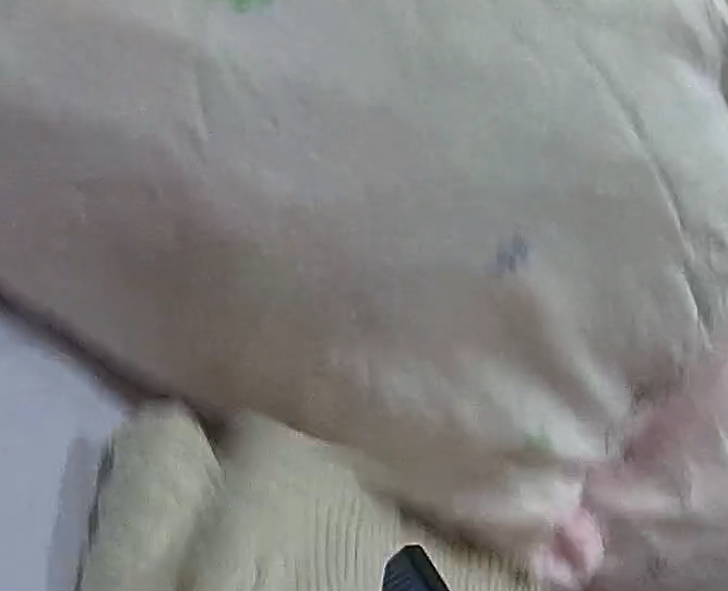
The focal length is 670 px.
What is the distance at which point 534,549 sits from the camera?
355 millimetres

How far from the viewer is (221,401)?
230 mm

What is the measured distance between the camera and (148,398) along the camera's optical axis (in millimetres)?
244

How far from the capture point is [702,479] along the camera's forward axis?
430 mm

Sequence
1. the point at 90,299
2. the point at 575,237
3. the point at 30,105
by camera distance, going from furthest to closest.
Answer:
the point at 575,237, the point at 90,299, the point at 30,105

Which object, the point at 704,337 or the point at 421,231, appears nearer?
the point at 421,231

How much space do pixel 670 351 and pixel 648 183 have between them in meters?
0.116

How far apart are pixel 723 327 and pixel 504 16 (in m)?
0.228

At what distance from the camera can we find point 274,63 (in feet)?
0.590

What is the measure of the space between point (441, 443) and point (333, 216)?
0.115 metres

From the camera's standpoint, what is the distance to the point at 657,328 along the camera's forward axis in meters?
0.302

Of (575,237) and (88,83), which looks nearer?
(88,83)

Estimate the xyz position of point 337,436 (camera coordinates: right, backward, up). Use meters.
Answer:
(-0.009, -0.249, -0.053)

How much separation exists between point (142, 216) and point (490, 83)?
114 millimetres

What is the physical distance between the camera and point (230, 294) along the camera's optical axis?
205mm

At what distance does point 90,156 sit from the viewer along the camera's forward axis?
6.65 inches

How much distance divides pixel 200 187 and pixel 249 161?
0.62 inches

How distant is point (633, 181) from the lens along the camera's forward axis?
23.8cm

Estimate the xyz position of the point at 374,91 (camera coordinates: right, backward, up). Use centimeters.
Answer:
(0.5, -19.2, 6.0)

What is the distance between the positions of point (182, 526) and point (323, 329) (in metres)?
0.079

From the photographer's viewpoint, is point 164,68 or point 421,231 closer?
point 164,68

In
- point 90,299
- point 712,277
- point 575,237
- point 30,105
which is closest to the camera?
point 30,105

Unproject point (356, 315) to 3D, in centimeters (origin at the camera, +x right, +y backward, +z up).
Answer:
(-0.3, -22.5, -0.7)
